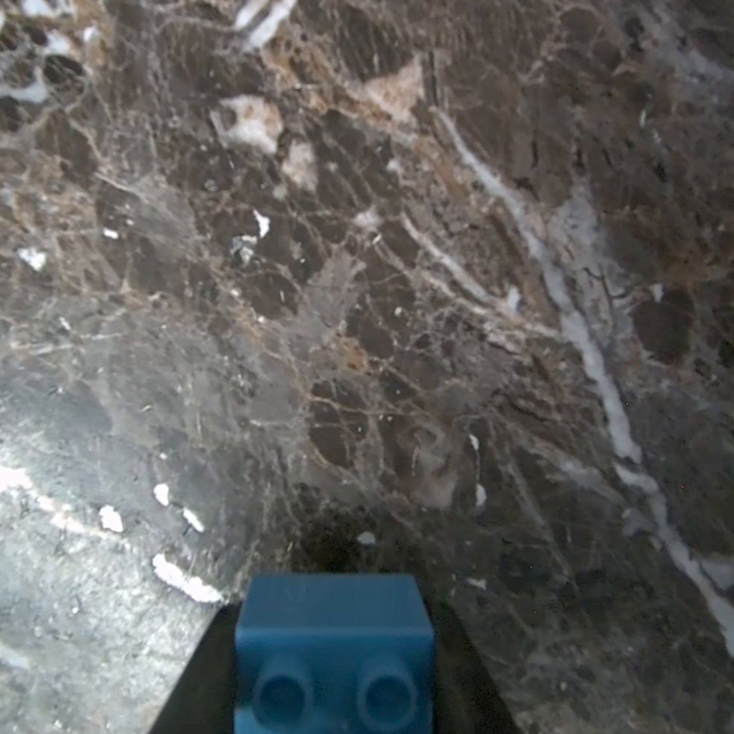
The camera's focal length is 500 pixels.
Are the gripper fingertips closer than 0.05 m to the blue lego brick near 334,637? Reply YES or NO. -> YES
